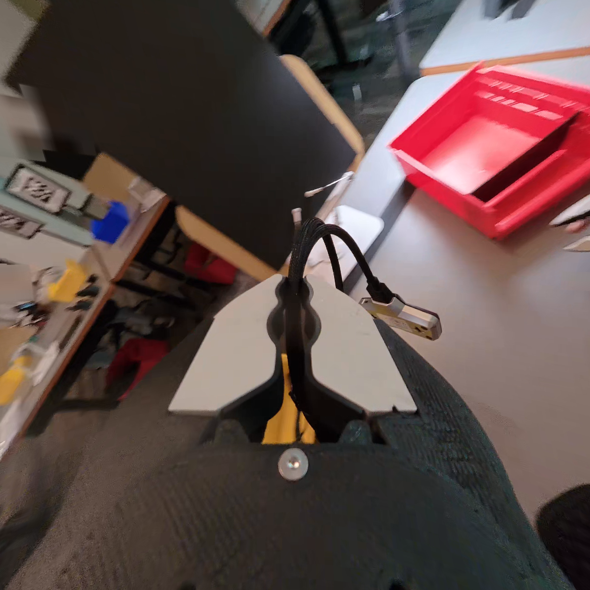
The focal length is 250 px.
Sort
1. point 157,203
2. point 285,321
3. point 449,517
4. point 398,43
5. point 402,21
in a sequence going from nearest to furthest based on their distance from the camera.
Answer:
point 449,517 < point 285,321 < point 402,21 < point 398,43 < point 157,203

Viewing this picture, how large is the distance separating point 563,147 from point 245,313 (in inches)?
26.15

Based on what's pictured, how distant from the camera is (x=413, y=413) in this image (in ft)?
0.208

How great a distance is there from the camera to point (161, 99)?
0.359m

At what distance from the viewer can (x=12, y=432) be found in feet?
4.650

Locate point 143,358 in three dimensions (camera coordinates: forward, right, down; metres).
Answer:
(1.838, -1.126, 0.469)

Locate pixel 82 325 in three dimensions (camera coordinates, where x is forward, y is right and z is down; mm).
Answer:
(1394, -1197, 171)

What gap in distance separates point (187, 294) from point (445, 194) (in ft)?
7.128

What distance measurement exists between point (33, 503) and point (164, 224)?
10.653 ft

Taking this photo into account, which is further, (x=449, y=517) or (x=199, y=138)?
(x=199, y=138)

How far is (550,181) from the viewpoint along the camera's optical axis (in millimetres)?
442

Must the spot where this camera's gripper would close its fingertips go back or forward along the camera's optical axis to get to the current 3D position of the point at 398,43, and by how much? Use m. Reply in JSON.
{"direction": "forward", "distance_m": 0.489}

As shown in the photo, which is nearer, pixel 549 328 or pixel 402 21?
pixel 549 328

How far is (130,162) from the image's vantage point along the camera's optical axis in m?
0.366

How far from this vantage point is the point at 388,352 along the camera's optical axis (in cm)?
8.1

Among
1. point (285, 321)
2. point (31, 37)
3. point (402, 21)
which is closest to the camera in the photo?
point (285, 321)

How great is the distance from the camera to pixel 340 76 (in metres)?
2.083

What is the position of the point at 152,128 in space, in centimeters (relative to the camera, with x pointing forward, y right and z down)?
(36.4, -21.0, -24.5)

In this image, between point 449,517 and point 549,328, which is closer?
point 449,517

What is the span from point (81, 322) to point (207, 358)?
1795mm

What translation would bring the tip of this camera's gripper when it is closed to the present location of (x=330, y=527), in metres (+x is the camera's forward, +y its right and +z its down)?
(-0.102, 0.006, 0.048)

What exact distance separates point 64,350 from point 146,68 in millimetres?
1662

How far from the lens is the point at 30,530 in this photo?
7.034 feet

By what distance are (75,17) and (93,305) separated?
1446 millimetres

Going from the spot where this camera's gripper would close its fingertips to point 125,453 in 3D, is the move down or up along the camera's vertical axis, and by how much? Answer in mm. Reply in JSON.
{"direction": "down", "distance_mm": 44}

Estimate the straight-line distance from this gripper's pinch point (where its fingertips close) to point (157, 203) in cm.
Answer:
153.8

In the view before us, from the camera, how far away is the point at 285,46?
1.754 m
